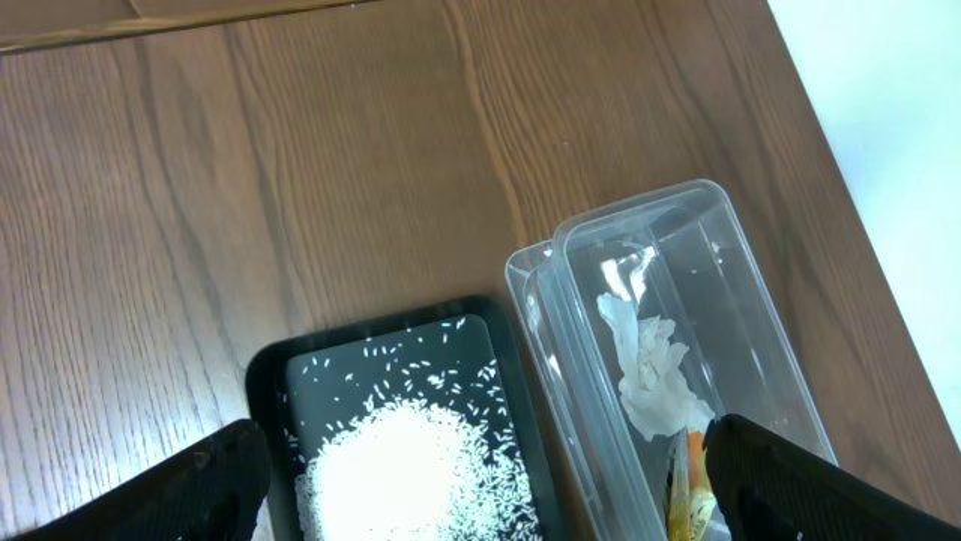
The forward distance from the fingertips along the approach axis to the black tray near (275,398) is 21.1cm.
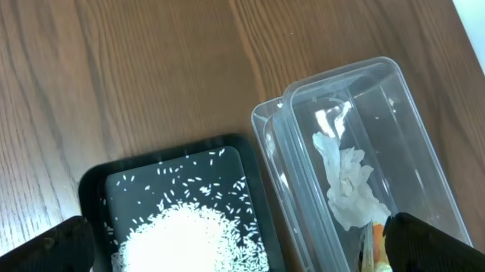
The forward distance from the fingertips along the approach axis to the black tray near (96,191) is 21.8cm.
